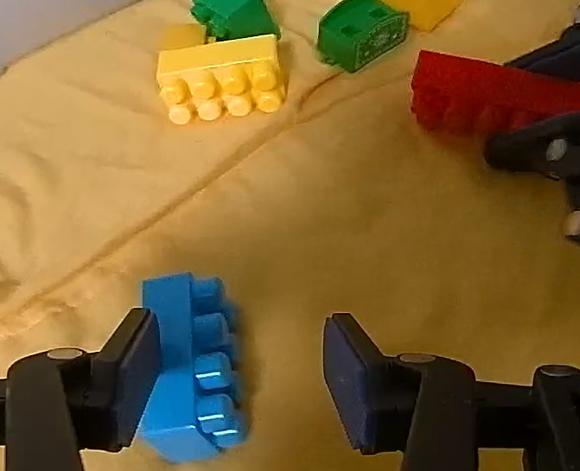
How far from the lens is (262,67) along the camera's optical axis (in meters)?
0.237

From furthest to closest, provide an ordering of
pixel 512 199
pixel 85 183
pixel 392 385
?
pixel 85 183 → pixel 512 199 → pixel 392 385

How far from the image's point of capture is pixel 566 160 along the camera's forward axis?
170 mm

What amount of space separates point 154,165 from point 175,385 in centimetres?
10.6

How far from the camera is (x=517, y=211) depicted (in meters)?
0.204

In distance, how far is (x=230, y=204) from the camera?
220 mm

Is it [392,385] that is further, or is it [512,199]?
[512,199]

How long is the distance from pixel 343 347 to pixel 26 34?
0.248 meters

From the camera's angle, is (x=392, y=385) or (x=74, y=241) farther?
(x=74, y=241)

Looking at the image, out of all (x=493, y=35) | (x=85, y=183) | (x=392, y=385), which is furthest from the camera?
(x=493, y=35)

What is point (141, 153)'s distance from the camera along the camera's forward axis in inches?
9.60

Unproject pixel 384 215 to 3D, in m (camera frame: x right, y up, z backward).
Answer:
(0.031, 0.006, -0.209)

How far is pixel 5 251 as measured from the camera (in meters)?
0.218

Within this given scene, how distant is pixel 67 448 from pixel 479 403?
6.1 centimetres

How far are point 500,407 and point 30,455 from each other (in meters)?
0.068

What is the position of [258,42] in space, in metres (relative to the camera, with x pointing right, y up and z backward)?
(-0.012, 0.074, -0.241)

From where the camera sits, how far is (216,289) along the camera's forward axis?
0.177 m

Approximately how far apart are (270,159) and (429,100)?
0.198ft

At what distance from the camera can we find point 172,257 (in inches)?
8.18

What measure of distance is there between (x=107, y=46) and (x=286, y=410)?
0.202 m

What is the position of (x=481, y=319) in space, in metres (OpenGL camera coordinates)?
(0.055, -0.025, -0.181)

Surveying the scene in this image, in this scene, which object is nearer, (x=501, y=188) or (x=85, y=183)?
(x=501, y=188)

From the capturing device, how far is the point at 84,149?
25.0 centimetres
